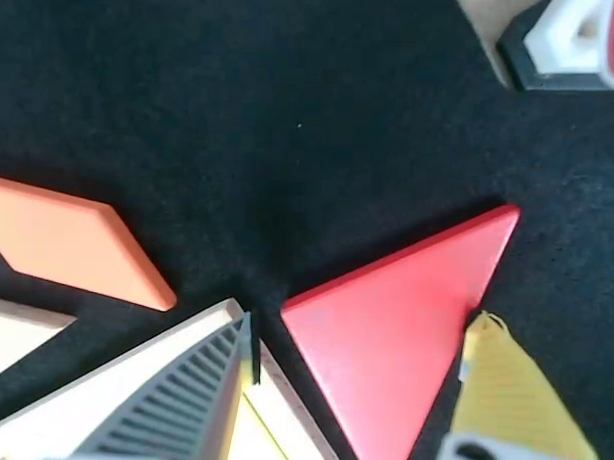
What depth would a depth sensor at the camera report for the red triangle at [394, 317]? Round it.
Approximately 13 cm.
The surface at [602, 353] — depth? Round it.
Approximately 13 cm.
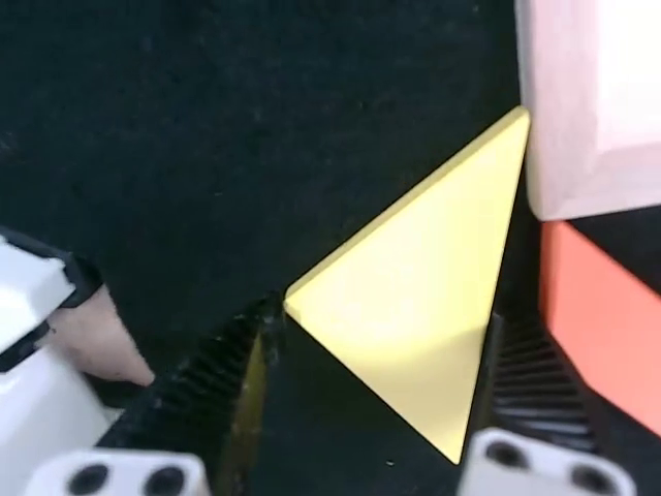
What depth would a depth sensor at the camera report for the yellow triangle at [413, 300]? Round it.
Approximately 11 cm.
The surface at [307, 191] — depth? Round it.
Approximately 10 cm.
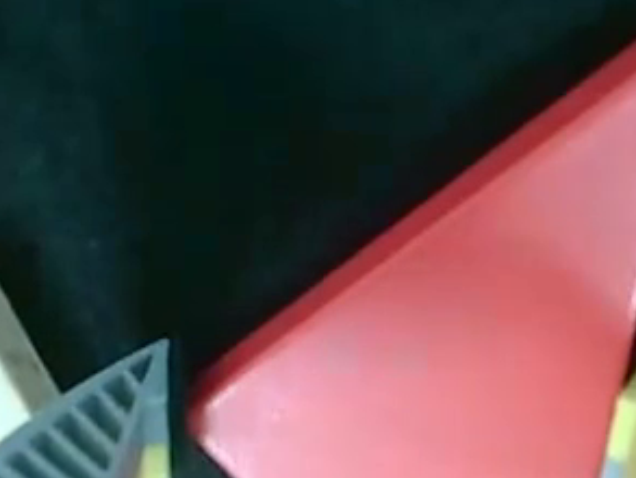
What depth would a depth sensor at the camera report for the red triangle at [474, 298]? Round it.
Approximately 11 cm.
The surface at [478, 322] — depth? Round it.
Approximately 11 cm.
